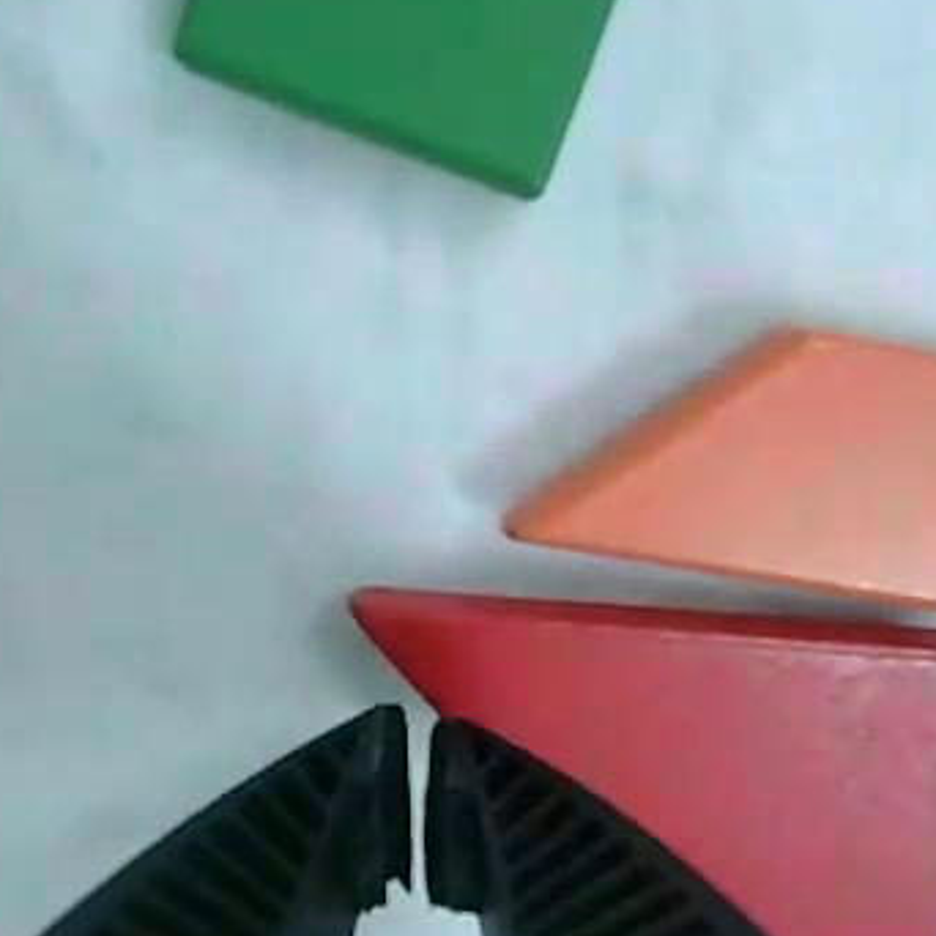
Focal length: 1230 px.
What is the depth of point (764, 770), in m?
0.138
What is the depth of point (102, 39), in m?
0.118
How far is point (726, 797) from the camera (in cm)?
13.9
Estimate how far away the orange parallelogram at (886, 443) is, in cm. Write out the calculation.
Real size: about 2.7 cm
Opposite edges: (861, 595), (903, 347)
Size in pixels = sqrt((903 - 861)^2 + (595 - 347)^2) = 252 px
Distance = focal length * real size / size in pixels = 1230 * 2.7 / 252 = 13.2 cm
